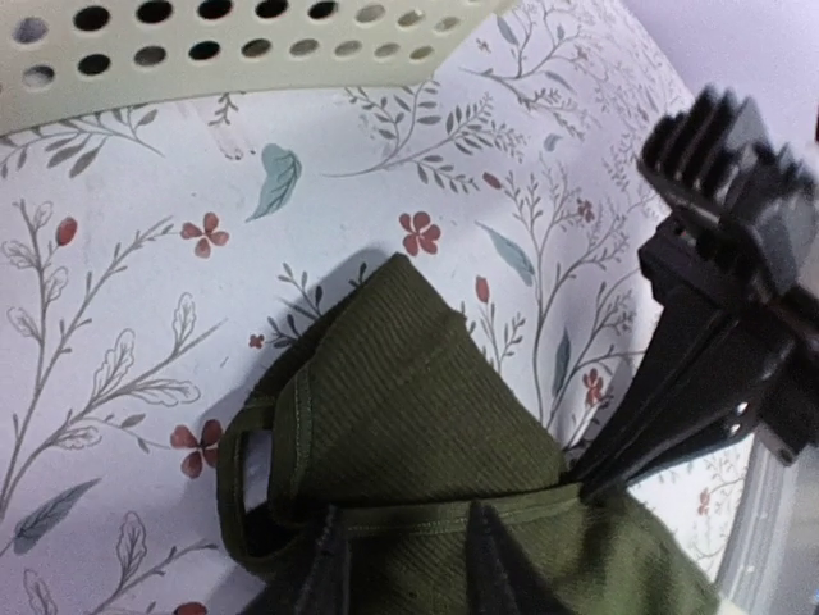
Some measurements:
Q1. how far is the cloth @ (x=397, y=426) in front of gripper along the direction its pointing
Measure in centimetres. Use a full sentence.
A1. The gripper's remaining advance to be level with the cloth @ (x=397, y=426) is 2.0 centimeters.

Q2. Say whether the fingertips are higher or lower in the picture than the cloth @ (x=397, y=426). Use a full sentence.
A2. The fingertips are lower in the picture.

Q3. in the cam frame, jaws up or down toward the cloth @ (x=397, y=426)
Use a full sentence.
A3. Per the wrist feed, pointing the jaws at the cloth @ (x=397, y=426) needs a move up.

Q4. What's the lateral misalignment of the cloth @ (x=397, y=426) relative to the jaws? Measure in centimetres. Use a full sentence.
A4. The TCP must translate sideways to align with the cloth @ (x=397, y=426), by 0.3 centimeters left.

